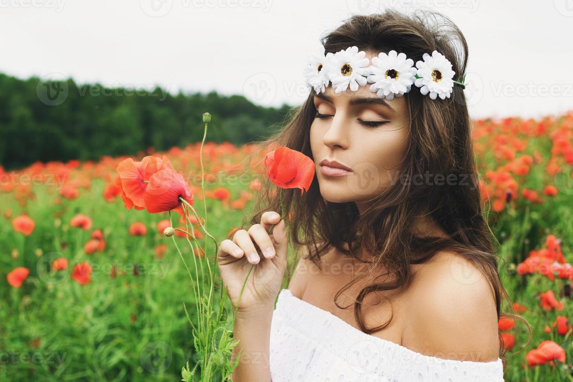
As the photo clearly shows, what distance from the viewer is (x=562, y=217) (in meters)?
2.77

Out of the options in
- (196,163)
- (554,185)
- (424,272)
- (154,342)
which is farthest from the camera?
(196,163)

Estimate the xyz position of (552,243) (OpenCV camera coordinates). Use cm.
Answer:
(112, 22, 189)

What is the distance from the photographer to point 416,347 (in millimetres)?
1094

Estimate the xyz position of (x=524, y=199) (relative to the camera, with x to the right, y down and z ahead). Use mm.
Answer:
(1624, 60, 3051)

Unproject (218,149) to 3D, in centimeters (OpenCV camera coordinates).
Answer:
(-81, -49, 530)

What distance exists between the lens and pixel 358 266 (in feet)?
4.68

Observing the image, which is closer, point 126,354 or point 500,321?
point 500,321

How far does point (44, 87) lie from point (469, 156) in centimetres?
1326

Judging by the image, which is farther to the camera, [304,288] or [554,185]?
[554,185]

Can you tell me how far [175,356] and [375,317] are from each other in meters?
1.67

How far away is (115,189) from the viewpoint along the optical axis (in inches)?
114

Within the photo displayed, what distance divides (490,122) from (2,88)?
1362 centimetres

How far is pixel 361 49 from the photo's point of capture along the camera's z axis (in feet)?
4.13

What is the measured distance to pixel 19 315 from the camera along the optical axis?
109 inches

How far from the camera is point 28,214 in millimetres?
3928

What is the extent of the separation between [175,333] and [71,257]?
46.5 inches

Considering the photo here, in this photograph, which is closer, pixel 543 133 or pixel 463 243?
pixel 463 243

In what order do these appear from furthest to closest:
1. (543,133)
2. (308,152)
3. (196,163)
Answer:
(196,163) → (543,133) → (308,152)

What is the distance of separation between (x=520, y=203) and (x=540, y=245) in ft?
1.13

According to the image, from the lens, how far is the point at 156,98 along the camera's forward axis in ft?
37.5

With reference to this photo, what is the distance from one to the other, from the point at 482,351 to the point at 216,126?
8799mm

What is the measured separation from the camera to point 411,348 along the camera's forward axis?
1.11 metres
